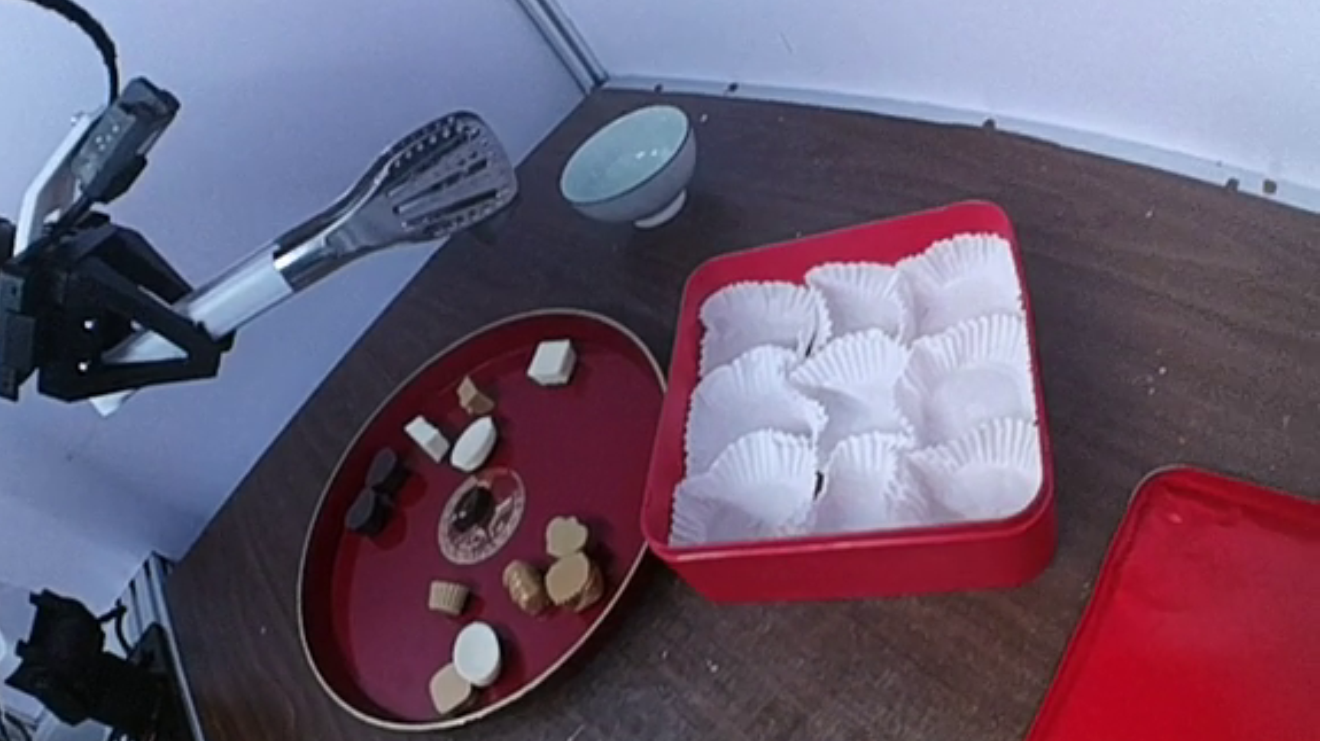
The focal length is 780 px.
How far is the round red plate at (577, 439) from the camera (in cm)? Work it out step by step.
Physical size ≈ 29.9 cm
Edges: (345, 708), (627, 331)
Size in pixels = sqrt((627 - 345)^2 + (708 - 331)^2) = 471 px
Depth = focal length * physical size / size in pixels = 780 * 29.9 / 471 = 49.5 cm
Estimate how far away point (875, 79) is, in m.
0.544
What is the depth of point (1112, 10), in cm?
34.1
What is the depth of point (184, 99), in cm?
60.7
